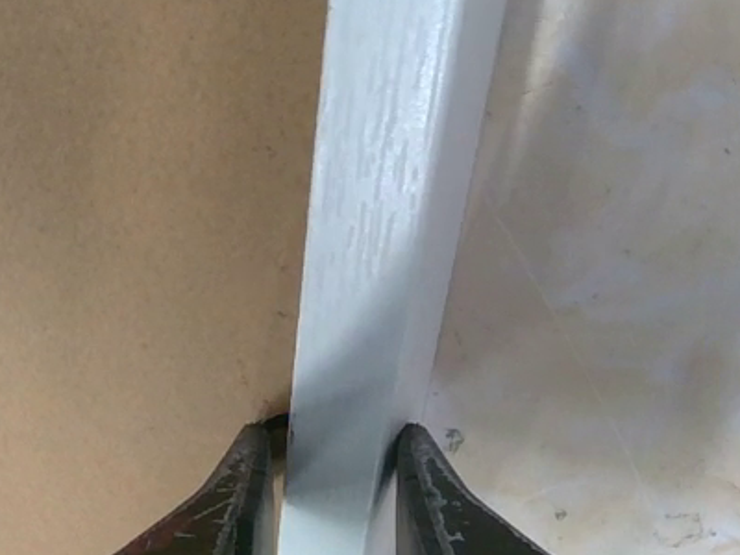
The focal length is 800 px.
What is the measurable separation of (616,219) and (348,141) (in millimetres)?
44

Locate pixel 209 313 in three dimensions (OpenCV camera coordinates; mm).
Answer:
(-32, 7, 162)

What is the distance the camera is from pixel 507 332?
14.4 cm

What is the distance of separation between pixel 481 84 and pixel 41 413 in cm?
13.5

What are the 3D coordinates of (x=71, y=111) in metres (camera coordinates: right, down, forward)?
(-0.058, -0.032, 0.156)

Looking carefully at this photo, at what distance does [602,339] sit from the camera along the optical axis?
5.42 inches

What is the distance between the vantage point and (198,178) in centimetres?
15.1

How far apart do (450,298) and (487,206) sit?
0.019 m

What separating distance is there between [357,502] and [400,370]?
3.0 cm

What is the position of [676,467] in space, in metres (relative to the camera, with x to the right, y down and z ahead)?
(0.055, 0.034, 0.142)

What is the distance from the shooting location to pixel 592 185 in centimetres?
12.8

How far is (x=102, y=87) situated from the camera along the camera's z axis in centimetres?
15.1

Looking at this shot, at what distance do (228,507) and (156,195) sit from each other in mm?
77

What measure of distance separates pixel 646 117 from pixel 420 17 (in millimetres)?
37

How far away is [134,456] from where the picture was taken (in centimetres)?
18.6

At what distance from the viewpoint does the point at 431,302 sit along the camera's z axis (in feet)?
0.454

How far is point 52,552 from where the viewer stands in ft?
0.702

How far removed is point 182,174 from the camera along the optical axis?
0.152 m

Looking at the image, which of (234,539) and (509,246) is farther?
(509,246)

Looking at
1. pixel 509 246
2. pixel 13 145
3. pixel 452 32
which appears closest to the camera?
pixel 452 32

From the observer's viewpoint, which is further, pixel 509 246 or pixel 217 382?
pixel 217 382

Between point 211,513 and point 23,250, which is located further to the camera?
point 23,250

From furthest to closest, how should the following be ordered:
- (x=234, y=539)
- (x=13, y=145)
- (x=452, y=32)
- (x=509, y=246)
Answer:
(x=13, y=145) → (x=509, y=246) → (x=452, y=32) → (x=234, y=539)
